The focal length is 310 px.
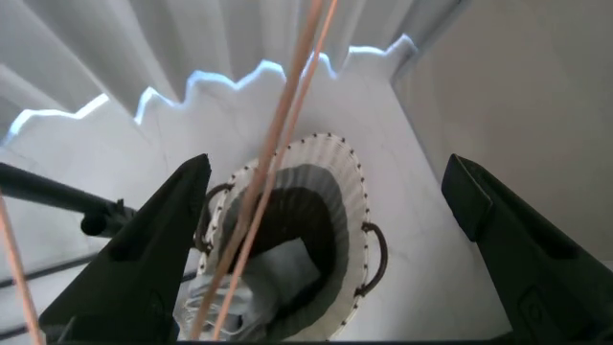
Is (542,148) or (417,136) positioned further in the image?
(417,136)

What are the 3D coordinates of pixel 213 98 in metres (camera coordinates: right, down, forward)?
(-0.340, -0.280, 1.156)

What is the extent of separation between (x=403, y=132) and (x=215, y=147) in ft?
2.372

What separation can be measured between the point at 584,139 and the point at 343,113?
725 millimetres

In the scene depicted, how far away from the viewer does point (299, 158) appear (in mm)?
766

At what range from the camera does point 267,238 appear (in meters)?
1.022

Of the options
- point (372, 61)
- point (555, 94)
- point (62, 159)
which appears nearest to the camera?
point (555, 94)

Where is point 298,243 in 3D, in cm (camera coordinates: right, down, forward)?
(-1.9, 23.2, 102.0)

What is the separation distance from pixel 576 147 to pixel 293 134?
82.1cm

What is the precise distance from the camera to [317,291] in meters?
0.916

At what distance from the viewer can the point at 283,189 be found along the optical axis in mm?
950

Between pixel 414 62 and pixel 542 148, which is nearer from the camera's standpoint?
pixel 542 148

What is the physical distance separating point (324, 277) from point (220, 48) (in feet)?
2.597

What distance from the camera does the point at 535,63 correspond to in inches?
29.92

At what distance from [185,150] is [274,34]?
1.651 ft

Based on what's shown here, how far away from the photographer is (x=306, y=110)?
1.195 metres

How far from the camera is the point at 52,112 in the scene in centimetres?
105.0

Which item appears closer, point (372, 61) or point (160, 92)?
point (160, 92)

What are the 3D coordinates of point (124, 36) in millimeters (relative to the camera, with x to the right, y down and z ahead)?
(-469, -356, 802)

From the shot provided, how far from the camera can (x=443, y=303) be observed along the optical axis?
3.547 feet

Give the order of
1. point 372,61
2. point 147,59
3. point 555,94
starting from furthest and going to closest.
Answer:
point 372,61
point 147,59
point 555,94

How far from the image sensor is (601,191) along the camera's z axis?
0.707m

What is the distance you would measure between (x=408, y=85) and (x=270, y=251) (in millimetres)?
818
